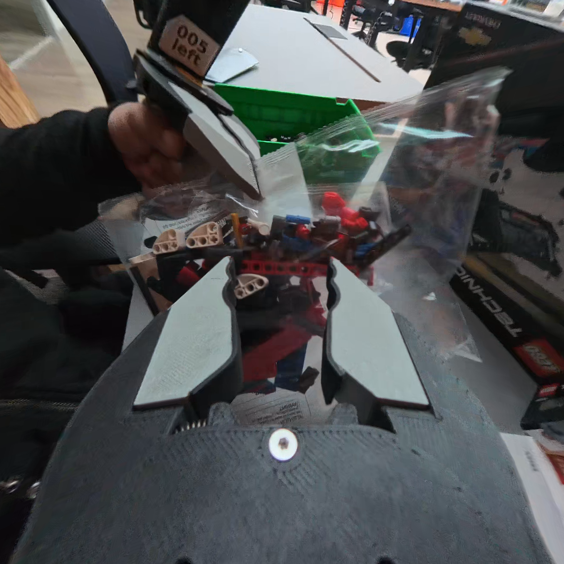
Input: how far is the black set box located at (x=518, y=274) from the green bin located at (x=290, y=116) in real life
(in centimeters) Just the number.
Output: 49.2
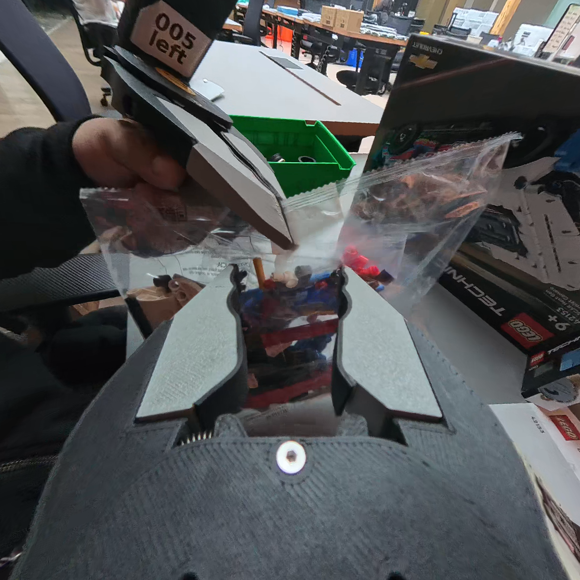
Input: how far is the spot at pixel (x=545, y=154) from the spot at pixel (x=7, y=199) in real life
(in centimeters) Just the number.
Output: 49.9
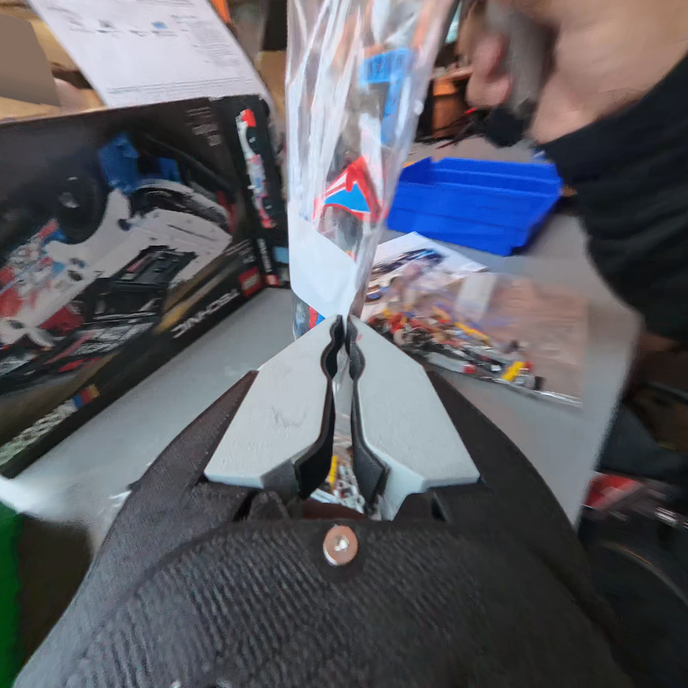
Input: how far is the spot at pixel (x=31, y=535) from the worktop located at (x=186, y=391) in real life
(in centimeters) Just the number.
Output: 16.8
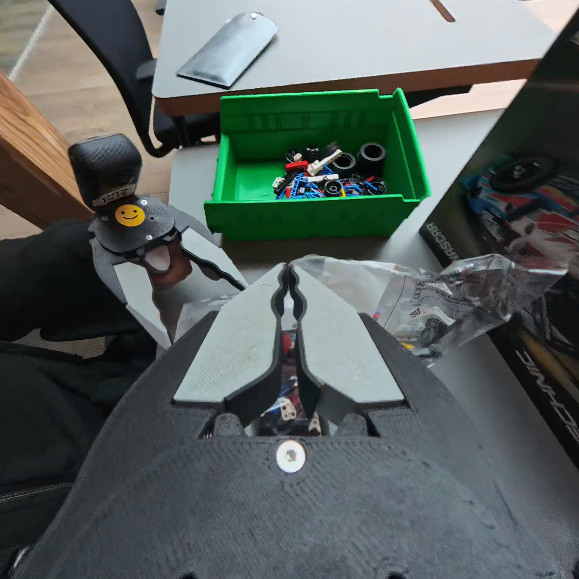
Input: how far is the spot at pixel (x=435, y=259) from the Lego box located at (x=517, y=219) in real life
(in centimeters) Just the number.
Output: 12.8
